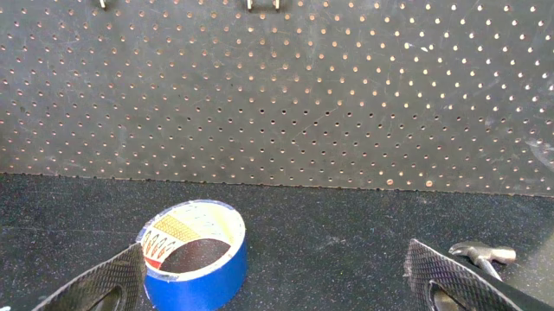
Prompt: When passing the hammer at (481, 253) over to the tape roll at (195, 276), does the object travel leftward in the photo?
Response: Yes

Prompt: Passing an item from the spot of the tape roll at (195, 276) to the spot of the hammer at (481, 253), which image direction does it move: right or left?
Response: Right

